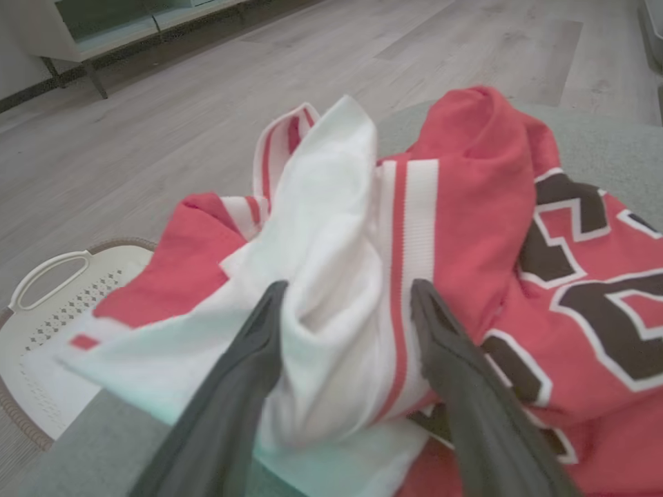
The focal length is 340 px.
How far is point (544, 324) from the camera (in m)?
0.091
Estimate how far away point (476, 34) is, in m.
1.521
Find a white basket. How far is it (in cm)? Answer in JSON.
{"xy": [41, 401], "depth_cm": 37.3}
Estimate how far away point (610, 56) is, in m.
1.298
